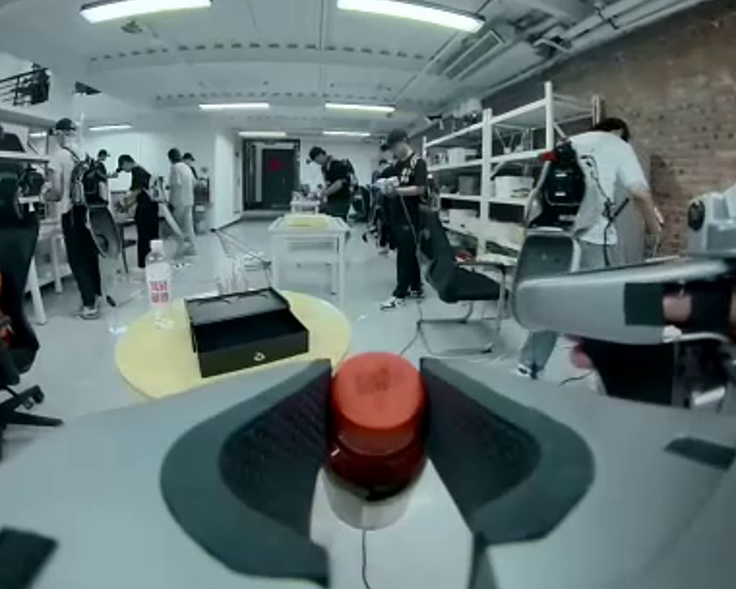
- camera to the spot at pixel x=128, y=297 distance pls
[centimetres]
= 250.5
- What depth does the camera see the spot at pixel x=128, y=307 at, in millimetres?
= 2343
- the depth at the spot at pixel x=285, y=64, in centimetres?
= 318.0
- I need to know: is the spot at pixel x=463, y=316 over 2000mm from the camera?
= yes
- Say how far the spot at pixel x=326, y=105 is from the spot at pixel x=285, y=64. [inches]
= 44.4
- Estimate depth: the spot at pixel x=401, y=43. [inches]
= 103.1
